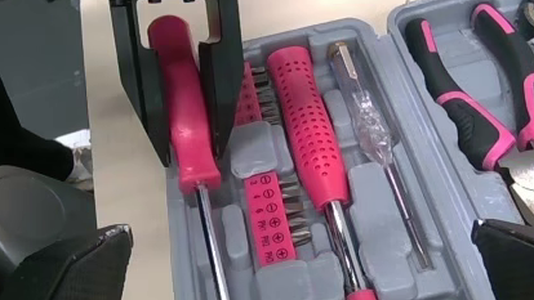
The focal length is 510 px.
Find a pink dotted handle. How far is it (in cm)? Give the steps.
Position in the image: (319, 160)
Edge pixels: (288, 133), (330, 120)
Size in pixels = √((330 - 288)² + (133 - 120)²) = 44 px
Physical size ≈ 2.1 cm
Distance = focal length × physical size / size in pixels = 510 × 2.1 / 44 = 24.3 cm
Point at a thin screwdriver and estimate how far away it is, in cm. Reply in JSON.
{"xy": [373, 131], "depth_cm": 23.9}
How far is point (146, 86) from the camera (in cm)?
20.3
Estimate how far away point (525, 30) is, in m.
0.267
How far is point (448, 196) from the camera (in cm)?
21.2
